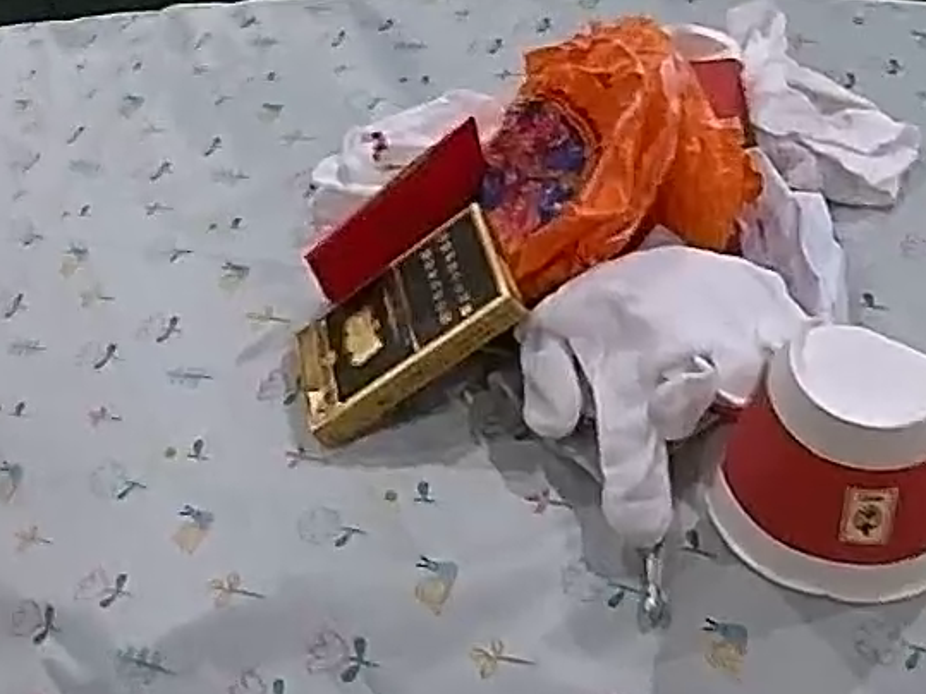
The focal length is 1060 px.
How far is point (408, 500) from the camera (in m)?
0.372
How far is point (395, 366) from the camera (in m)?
0.377
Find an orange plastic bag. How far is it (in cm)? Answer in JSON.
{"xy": [610, 145], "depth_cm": 38.1}
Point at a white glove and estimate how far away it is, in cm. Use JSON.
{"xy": [677, 330], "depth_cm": 36.5}
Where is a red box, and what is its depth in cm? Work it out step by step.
Position in the image: (438, 182)
Opposite edges: (318, 285), (481, 148)
Size in the image = √((481 − 318)² + (285 − 148)²) = 213 px
Actual size ≈ 8.7 cm
Distance from the camera = focal length × actual size / size in the image = 1060 × 8.7 / 213 = 43.3 cm
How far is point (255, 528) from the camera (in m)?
0.367
